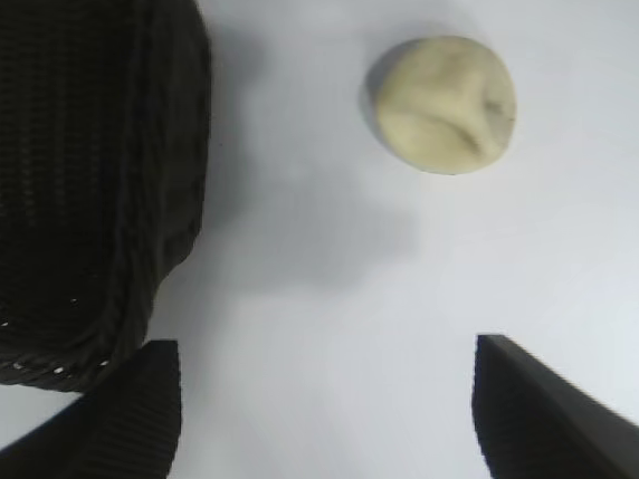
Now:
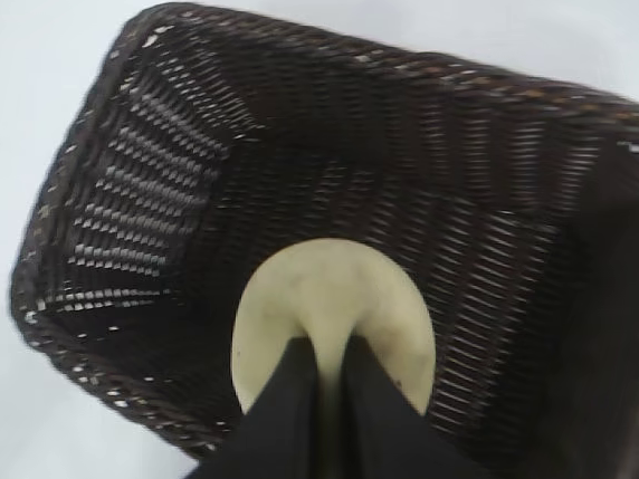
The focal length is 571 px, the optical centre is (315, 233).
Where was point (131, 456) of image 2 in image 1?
out of view
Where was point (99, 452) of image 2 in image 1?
out of view
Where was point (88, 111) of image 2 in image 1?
out of view
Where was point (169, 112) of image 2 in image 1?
out of view
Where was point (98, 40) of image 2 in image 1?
out of view
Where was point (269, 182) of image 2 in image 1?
out of view
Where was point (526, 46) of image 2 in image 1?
out of view
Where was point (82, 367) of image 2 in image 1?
out of view
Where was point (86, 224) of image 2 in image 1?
out of view
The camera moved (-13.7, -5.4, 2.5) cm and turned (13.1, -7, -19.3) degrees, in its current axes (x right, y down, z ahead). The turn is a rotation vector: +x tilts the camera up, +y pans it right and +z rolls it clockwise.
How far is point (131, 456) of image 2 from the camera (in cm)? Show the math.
Match in image 1: out of view, so can't triangulate
Estimated depth ~ 34.7 cm
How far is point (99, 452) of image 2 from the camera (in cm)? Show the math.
Match in image 1: out of view, so can't triangulate
Estimated depth ~ 35.3 cm
